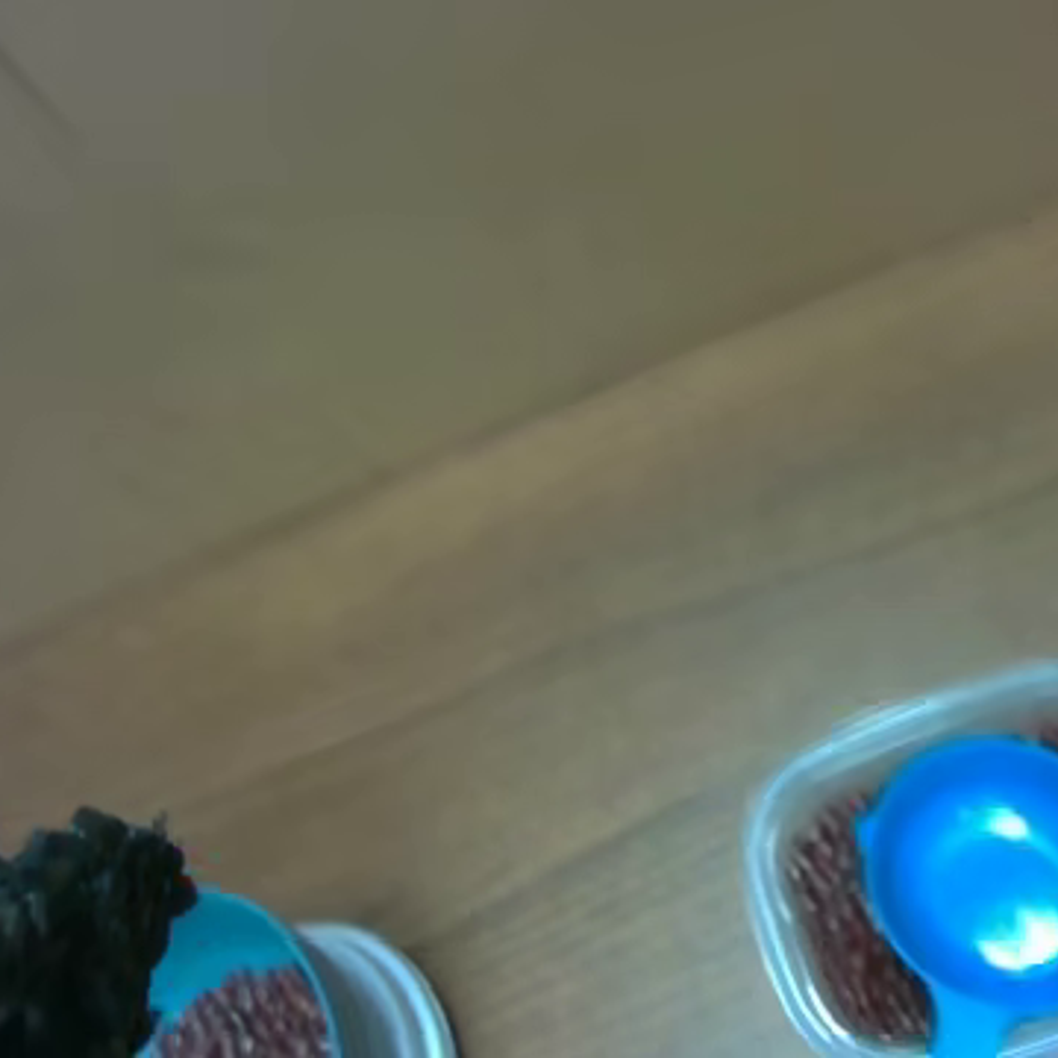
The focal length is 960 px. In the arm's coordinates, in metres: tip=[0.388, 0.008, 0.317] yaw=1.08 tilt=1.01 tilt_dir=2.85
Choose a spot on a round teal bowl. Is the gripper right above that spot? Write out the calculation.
Round teal bowl: pixel (227, 938)
Where the gripper would land: (898, 1051)
Gap right in the picture ~ -0.261 m
Gap up in the picture ~ 0.039 m
Picture right, in the arm's axes = (cos(yaw), sin(yaw)) = (cos(1.08), sin(1.08)) = (0.471, 0.882)
Picture up, in the arm's axes = (-sin(yaw), cos(yaw)) = (-0.882, 0.471)
Move = gap right * picture right + gap up * picture up = -0.261 * (0.471, 0.882) + 0.039 * (-0.882, 0.471) = (-0.157, -0.212) m
Goal = tip + move = (0.388, 0.008) + (-0.157, -0.212) = (0.231, -0.204) m
Distance to move = sqrt((-0.157)**2 + (-0.212)**2) = 0.264 m
Lined up (within 0.02 m)? 0.264 >= 0.02, so no
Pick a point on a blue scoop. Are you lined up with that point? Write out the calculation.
Blue scoop: pixel (985, 827)
Where the gripper would land: (898, 1051)
Gap right in the picture ~ 0.044 m
Gap up in the picture ~ 0.071 m
Picture right, in the arm's axes = (cos(yaw), sin(yaw)) = (cos(1.08), sin(1.08)) = (0.471, 0.882)
Picture up, in the arm's axes = (-sin(yaw), cos(yaw)) = (-0.882, 0.471)
Move = gap right * picture right + gap up * picture up = 0.044 * (0.471, 0.882) + 0.071 * (-0.882, 0.471) = (-0.042, 0.072) m
Goal = tip + move = (0.388, 0.008) + (-0.042, 0.072) = (0.346, 0.080) m
Distance to move = sqrt((-0.042)**2 + 0.072**2) = 0.083 m
Lined up (within 0.02 m)? 0.083 >= 0.02, so no
